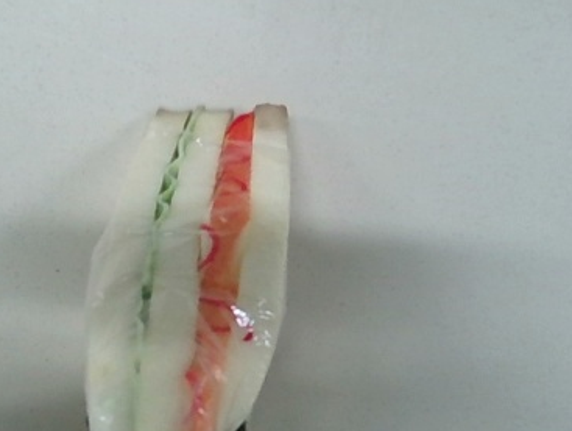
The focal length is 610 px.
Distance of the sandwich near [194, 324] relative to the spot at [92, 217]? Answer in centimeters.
9.5
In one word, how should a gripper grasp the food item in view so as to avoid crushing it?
Gently
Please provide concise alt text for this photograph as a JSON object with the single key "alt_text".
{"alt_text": "A layered sandwich with green and red-orange fillings, in clear wrapping, against a pale surface."}
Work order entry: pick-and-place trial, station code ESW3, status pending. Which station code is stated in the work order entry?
Station code ESW3
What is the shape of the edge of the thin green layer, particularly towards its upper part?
The green layer has a wavy, ruffled edge.
